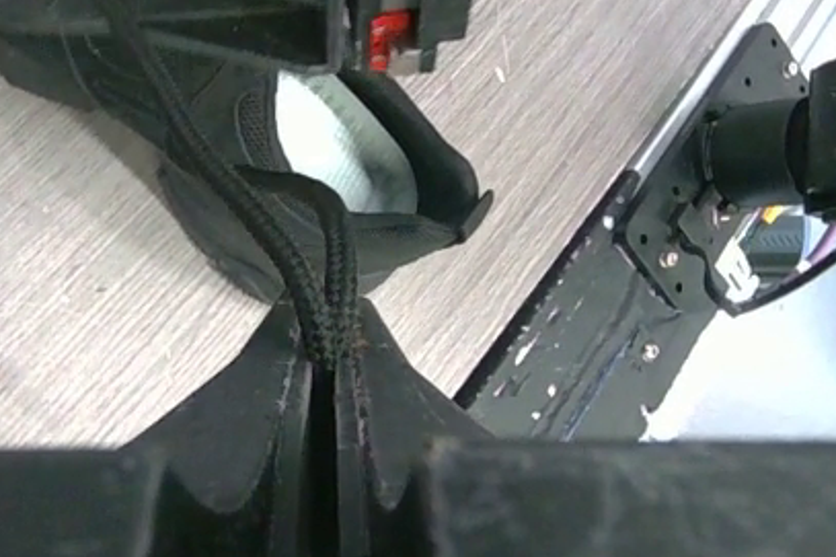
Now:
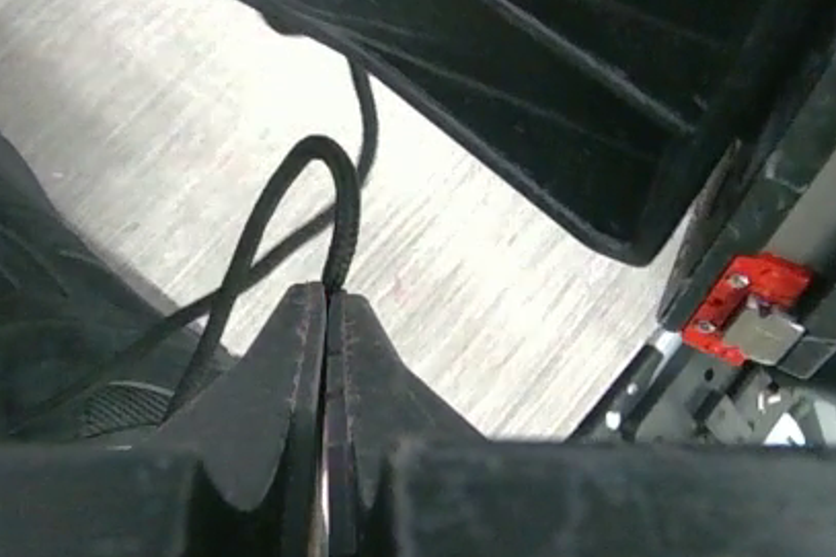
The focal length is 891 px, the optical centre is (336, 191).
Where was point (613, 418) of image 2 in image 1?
[608, 220]
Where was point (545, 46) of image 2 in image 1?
moved
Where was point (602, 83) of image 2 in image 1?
moved
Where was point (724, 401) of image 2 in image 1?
[689, 208]
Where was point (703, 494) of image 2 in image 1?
on the gripper
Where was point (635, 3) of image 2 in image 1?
moved
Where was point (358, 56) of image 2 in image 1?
moved
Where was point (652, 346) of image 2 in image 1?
[631, 168]
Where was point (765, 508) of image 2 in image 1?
on the gripper
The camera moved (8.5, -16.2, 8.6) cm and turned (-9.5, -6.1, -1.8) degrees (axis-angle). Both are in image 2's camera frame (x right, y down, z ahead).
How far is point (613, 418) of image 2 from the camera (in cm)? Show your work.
In image 1: (608, 220)
Lens distortion: small
Without the rotation = (608, 220) rotated by (9.5, 6.1, 1.8) degrees = (720, 80)
Parallax in y = 80 - 418 = -338 px
Pixels from centre = 80 - 191 = -111 px
Depth = (focal length × move down - pixels from centre × move ahead) / parallax = (891 × (-16.2) - (-111) × 8.6) / (-338) = (-14434.2 - (-954.6)) / (-338) = -13479.6 / (-338) = 39.9 cm
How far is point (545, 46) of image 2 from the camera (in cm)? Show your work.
In image 1: it moved, so can't triangulate
Depth by eye ≈ 11.1 cm
